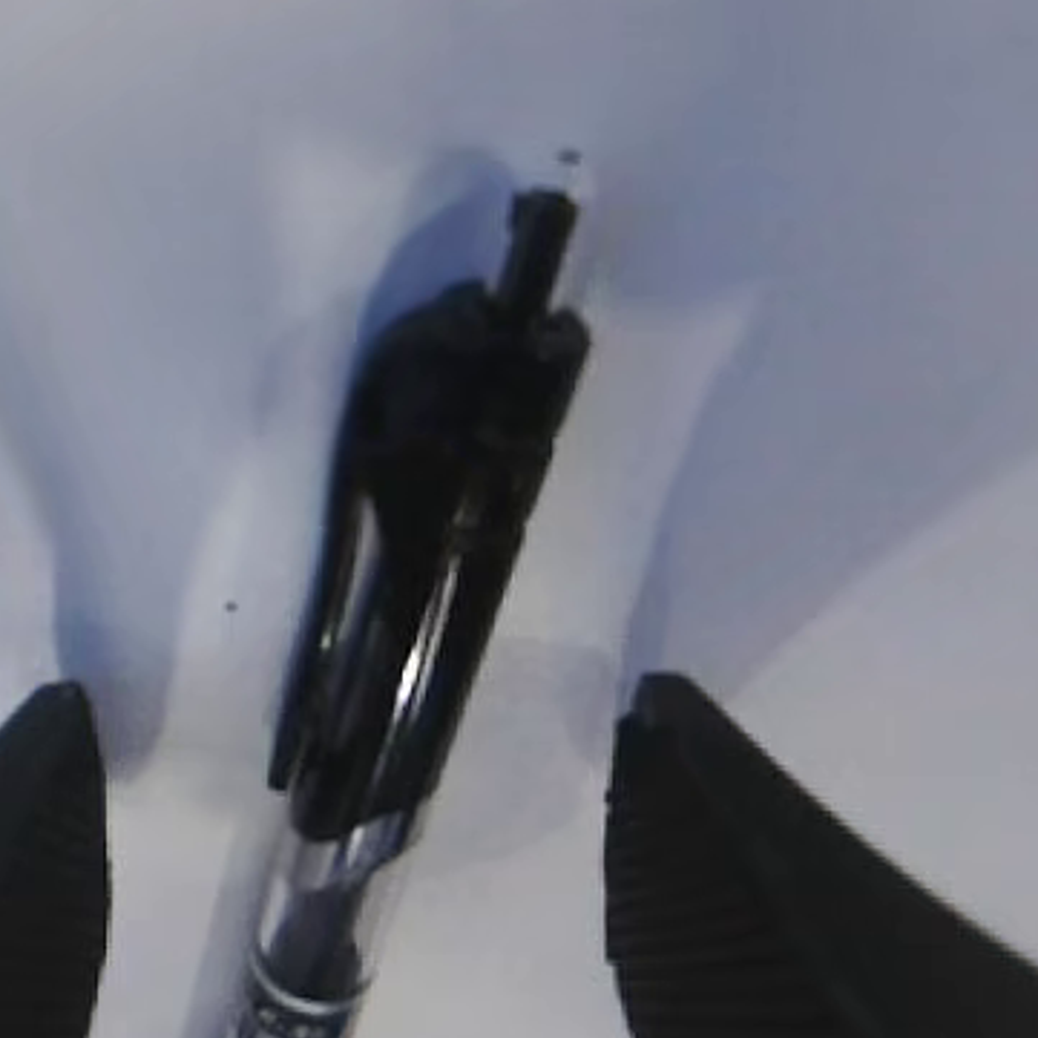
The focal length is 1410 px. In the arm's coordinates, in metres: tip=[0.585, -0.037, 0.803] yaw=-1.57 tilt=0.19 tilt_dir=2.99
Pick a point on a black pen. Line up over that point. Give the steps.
Black pen: at (403, 654)
Where the gripper would land: (350, 720)
Offset right in the picture ≈ 0.005 m
Offset up in the picture ≈ 0.011 m
Picture right, in the arm's axes = (cos(yaw), sin(yaw)) = (cos(-1.57), sin(-1.57)) = (0.001, -1.000)
Picture up, in the arm's axes = (-sin(yaw), cos(yaw)) = (1.000, 0.001)
Move = offset right · picture right + offset up · picture up = 0.005 · (0.001, -1.000) + 0.011 · (1.000, 0.001) = (0.011, -0.005) m
New position = tip + move = (0.585, -0.037) + (0.011, -0.005) = (0.596, -0.042) m
Distance to move = √(0.011² + (-0.005)²) = 0.012 m
Lined up to begin with (within 0.02 m)? 0.012 < 0.02, so yes
